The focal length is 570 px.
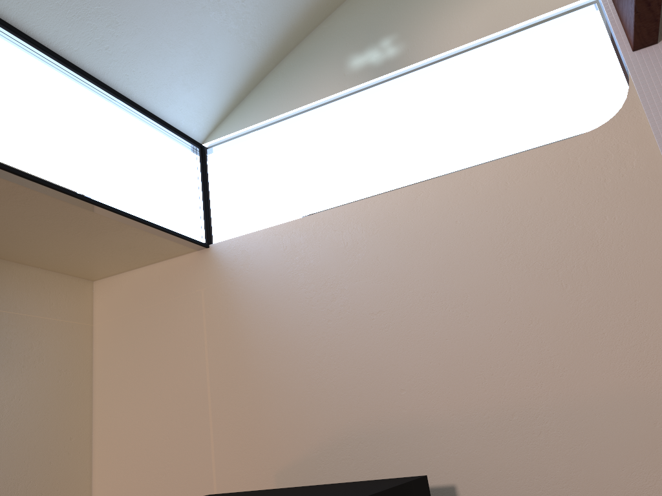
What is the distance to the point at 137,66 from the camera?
8.54 feet

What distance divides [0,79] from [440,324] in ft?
6.24

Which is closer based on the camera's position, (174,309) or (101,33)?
(101,33)

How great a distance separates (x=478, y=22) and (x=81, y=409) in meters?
2.70

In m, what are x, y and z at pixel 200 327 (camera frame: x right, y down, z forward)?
(-0.64, 0.28, 2.81)

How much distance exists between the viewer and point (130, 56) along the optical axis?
2553mm

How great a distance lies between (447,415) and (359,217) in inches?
36.8

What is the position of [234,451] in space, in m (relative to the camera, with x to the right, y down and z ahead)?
(-0.43, 0.81, 2.57)

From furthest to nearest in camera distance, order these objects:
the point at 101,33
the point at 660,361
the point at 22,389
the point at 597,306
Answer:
the point at 22,389, the point at 101,33, the point at 597,306, the point at 660,361

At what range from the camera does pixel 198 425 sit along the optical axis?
8.81ft

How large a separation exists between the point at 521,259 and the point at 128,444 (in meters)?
2.06

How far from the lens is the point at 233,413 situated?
2.62 m

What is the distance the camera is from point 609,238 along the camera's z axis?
2087 mm

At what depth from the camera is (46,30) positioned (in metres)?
2.27

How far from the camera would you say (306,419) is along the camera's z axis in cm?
245

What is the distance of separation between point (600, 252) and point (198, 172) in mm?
2015

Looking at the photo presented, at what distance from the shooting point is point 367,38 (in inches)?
113

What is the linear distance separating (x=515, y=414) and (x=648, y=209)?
2.89 ft

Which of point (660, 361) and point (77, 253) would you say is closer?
point (660, 361)

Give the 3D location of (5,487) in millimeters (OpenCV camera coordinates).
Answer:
(-1415, 941, 2489)

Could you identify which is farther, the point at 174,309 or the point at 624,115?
the point at 174,309

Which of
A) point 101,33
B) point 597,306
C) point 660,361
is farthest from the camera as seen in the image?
point 101,33

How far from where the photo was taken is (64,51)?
7.77ft
